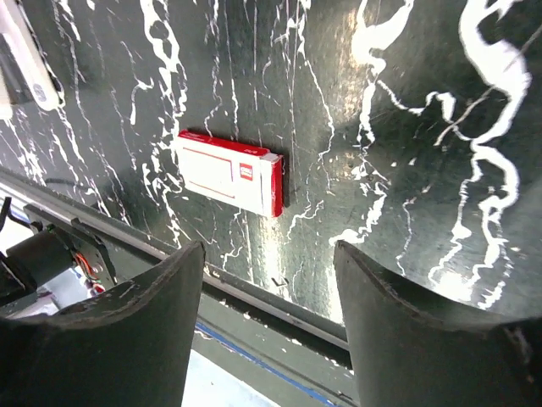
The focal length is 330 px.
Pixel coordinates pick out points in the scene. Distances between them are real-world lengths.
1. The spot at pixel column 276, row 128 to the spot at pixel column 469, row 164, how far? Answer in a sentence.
The real-world distance between the spot at pixel column 276, row 128 and the spot at pixel column 469, row 164 is approximately 9.4 cm.
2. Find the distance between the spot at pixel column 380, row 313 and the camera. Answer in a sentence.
In camera coordinates, the spot at pixel column 380, row 313 has a depth of 8.9 cm.
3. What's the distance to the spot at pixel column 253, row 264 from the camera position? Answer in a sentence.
Judging by eye, the spot at pixel column 253, row 264 is 25.4 cm from the camera.
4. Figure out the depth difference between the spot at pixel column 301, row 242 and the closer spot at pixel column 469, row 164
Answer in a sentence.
Along the depth axis, the spot at pixel column 301, row 242 lies beyond the spot at pixel column 469, row 164 by 7.8 cm.
